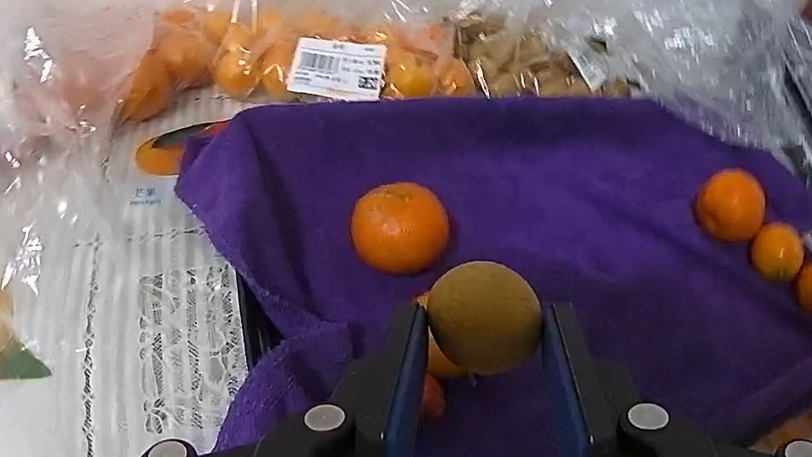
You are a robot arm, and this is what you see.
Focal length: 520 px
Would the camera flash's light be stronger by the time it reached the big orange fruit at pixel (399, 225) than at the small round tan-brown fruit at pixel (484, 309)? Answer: no
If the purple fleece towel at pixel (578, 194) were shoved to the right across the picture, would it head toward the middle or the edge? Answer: the edge
